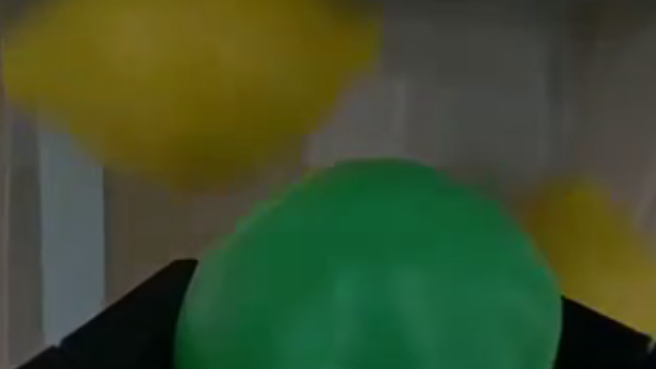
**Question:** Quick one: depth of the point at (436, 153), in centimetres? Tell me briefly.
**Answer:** The depth of the point at (436, 153) is 15.6 centimetres.

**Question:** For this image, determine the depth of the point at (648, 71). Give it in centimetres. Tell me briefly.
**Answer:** The point at (648, 71) has a depth from the camera of 17.3 centimetres.

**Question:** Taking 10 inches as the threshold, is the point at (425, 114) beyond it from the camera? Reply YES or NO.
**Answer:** NO

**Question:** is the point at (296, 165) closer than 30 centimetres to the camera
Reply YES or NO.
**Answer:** YES

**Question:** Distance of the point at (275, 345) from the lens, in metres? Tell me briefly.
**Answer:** Along the camera's viewing axis, the point at (275, 345) is 0.071 metres out.

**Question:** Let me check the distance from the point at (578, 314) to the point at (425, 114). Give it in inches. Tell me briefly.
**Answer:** The point at (578, 314) and the point at (425, 114) are 3.0 inches apart.

